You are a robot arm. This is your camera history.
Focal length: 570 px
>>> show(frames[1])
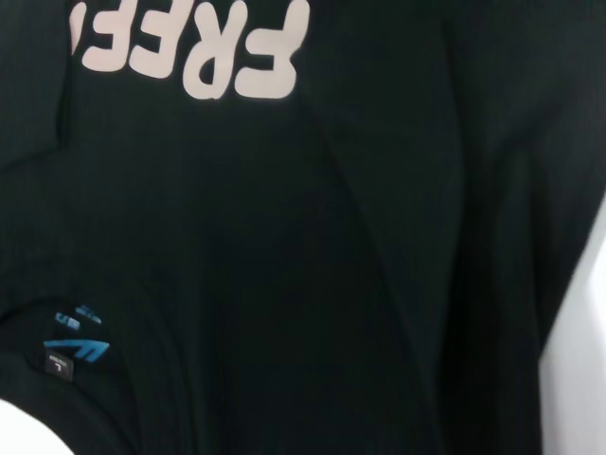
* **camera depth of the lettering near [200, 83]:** 29 centimeters
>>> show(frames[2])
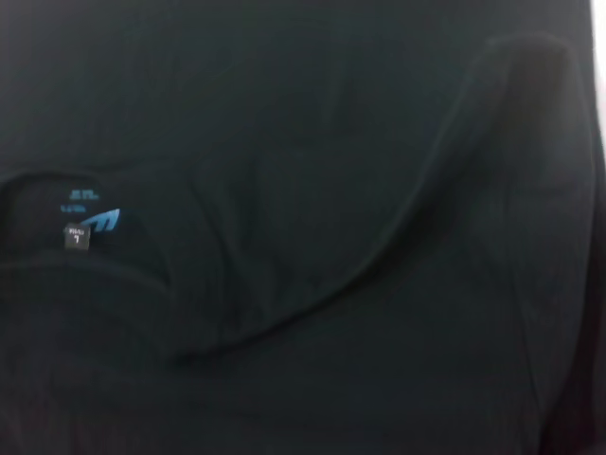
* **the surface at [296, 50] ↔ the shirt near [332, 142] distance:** 7 centimeters
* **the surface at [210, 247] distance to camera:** 29 centimeters
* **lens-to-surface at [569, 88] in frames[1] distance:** 21 centimeters
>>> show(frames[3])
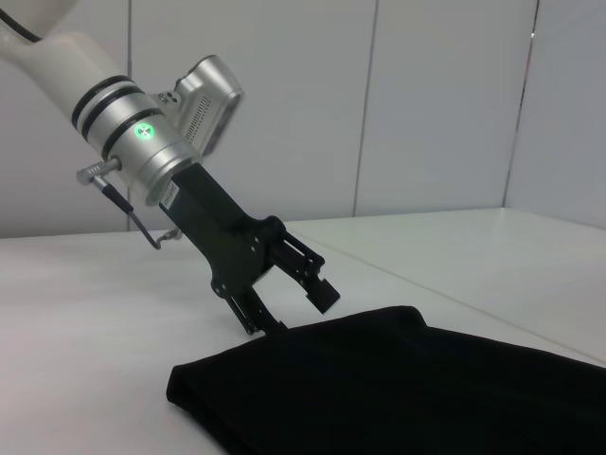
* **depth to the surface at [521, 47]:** 114 centimeters
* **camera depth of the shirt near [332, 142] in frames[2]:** 29 centimeters
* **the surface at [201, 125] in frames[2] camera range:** 33 centimeters
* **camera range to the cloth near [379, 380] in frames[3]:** 40 centimeters
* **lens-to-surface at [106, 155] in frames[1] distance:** 32 centimeters
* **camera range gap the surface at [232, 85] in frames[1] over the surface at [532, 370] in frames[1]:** 9 centimeters
